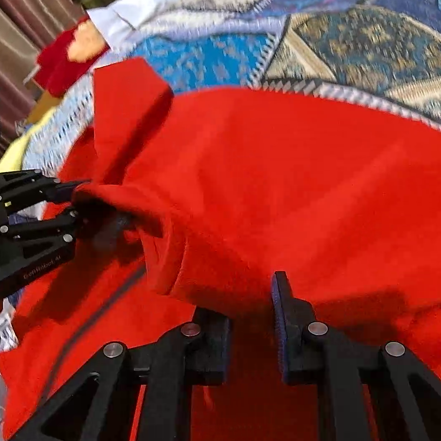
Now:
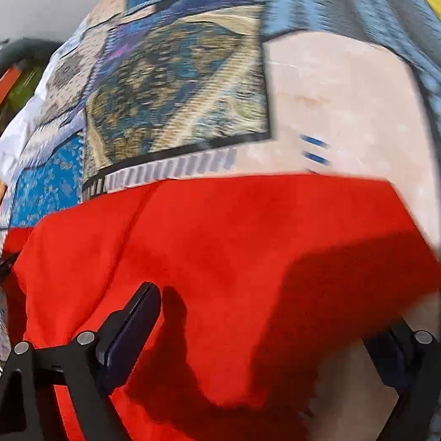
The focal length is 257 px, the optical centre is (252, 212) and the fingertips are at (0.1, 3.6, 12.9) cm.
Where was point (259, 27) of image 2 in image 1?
out of view
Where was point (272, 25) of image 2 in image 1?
out of view
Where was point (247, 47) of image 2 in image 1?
out of view
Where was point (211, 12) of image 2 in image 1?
[430, 29]
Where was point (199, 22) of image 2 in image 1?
[425, 31]
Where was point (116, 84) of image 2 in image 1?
[341, 24]
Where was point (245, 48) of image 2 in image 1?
out of view
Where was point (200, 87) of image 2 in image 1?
[429, 78]
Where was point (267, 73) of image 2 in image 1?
out of view
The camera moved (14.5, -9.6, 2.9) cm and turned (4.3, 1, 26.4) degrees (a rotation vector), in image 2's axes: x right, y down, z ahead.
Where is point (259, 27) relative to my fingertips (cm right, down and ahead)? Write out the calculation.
In image 1: out of view, so can't triangulate
Estimated depth ≈ 16.7 cm
Right of the camera ≈ 0.5 cm
Down from the camera ≈ -14.8 cm
From the fingertips = (right, down, depth) − fingertips = (0.5, -14.8, 16.7) − (0.1, 3.6, 12.9) = (0.4, -18.4, 3.8) cm
Between the fingers? no
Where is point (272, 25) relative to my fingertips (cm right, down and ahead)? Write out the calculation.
In image 1: out of view, so can't triangulate
Estimated depth ≈ 16.2 cm
Right of the camera ≈ 1.5 cm
Down from the camera ≈ -14.7 cm
From the fingertips = (right, down, depth) − fingertips = (1.5, -14.7, 16.2) − (0.1, 3.6, 12.9) = (1.4, -18.3, 3.3) cm
Between the fingers? no
